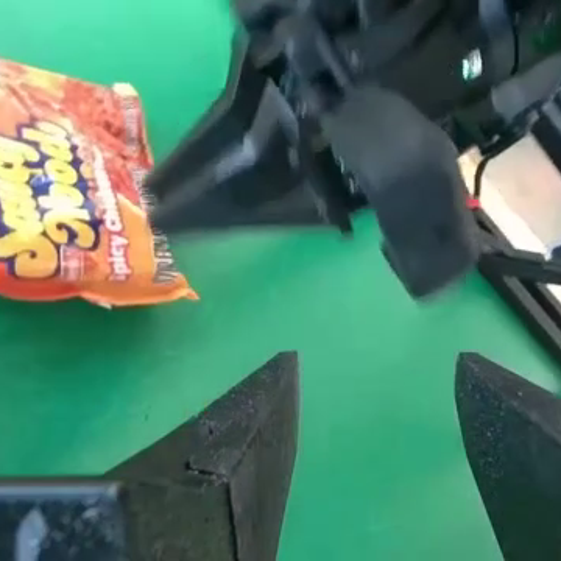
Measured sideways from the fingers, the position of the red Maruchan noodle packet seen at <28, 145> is 5.9 inches left.
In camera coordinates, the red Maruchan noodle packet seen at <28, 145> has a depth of 9.1 inches.
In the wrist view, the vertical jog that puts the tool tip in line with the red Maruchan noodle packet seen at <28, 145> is 1.5 inches up.
